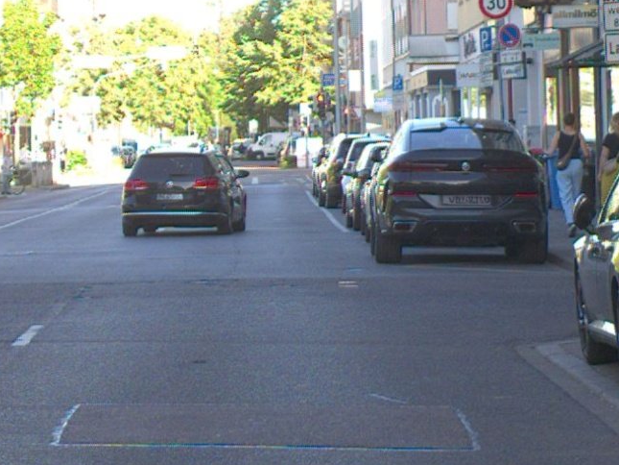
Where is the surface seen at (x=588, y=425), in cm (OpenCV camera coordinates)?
(153, 104, 1802)

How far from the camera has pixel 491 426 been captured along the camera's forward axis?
17.7 m

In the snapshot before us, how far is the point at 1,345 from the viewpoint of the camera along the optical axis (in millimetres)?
24037

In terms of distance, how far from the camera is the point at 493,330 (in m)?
25.4

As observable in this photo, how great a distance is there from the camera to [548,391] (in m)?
20.2

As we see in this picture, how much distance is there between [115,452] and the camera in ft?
52.7

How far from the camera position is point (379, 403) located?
62.2ft

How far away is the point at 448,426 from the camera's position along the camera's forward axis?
57.7 feet

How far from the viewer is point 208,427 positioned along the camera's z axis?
17444 millimetres

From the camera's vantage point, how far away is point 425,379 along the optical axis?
2098cm
